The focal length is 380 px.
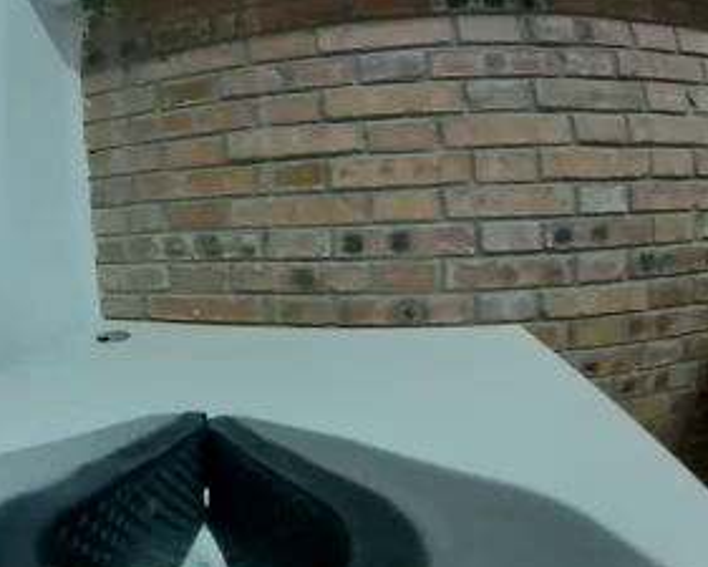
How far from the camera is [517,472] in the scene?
0.360m

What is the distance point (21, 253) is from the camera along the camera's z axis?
1.492 feet

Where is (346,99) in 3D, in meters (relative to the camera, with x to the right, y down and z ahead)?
(0.001, -0.309, 0.622)

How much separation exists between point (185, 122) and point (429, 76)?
440 mm

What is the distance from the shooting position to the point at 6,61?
1.227 ft

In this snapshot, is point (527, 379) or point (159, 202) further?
point (159, 202)

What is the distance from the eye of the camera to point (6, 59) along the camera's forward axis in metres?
0.373

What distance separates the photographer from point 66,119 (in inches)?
21.18

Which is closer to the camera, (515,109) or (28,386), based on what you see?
(28,386)

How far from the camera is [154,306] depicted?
0.676m

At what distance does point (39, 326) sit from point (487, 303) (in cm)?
78.6

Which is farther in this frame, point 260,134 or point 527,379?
point 260,134

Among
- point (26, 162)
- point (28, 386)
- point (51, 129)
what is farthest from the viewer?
point (51, 129)

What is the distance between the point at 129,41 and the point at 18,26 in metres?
0.219

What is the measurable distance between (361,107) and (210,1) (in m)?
0.348

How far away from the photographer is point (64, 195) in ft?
1.801

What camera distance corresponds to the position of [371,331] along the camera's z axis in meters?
0.699

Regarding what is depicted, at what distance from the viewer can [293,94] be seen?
2.010 ft

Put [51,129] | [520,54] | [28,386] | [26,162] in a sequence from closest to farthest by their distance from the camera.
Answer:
1. [28,386]
2. [26,162]
3. [51,129]
4. [520,54]

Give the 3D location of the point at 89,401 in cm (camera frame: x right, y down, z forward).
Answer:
(-30.8, 15.9, 38.4)

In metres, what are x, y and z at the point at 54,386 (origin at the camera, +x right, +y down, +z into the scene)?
(-0.382, 0.155, 0.397)

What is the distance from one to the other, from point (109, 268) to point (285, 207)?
0.381 metres

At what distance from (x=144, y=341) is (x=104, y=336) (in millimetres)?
85
